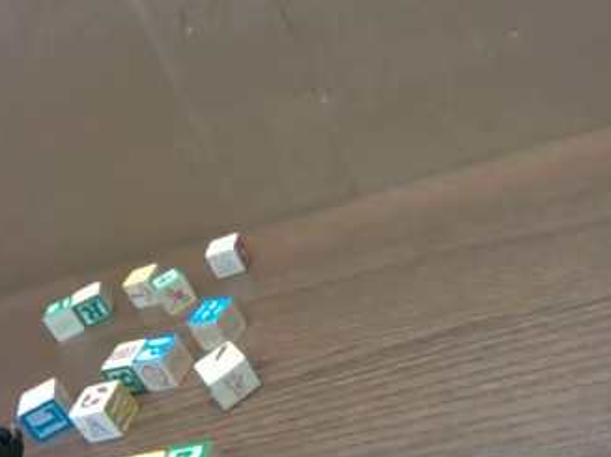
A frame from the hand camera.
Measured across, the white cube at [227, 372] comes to 3.0 cm.
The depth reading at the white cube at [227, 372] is 40.7 cm.
